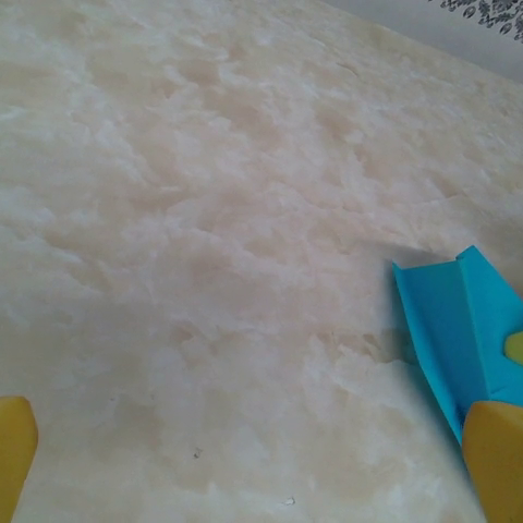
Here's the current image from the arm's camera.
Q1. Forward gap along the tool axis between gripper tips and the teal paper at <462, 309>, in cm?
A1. 16.5

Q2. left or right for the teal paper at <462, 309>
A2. right

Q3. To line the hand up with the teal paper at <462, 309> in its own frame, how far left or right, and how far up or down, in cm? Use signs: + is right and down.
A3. (13.7, 7.4)

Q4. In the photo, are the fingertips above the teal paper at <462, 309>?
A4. no

